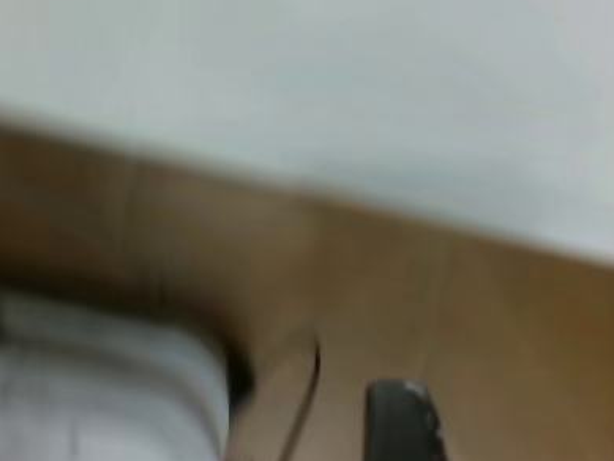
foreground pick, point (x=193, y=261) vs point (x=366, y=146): Point (x=366, y=146).
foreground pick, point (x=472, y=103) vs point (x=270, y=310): Point (x=472, y=103).
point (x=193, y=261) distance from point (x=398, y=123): 0.343 m.
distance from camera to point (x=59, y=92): 0.385 m.
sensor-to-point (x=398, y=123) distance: 0.394 m.
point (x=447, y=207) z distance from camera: 0.400 m.
